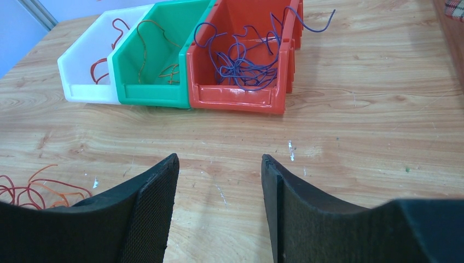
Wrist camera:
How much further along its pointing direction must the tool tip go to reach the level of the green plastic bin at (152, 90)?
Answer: That'd be 16.6 centimetres.
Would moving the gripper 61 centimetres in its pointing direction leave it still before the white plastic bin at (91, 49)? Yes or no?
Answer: No.
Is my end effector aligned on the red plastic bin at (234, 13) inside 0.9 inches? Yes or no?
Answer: No.
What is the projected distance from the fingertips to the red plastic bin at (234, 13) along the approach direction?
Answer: It's 28.5 centimetres.
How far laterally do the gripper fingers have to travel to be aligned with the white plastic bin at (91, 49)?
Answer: Looks like 24.0 centimetres to the left.
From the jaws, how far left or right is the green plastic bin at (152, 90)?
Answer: Roughly 10.0 centimetres to the left for the green plastic bin at (152, 90).
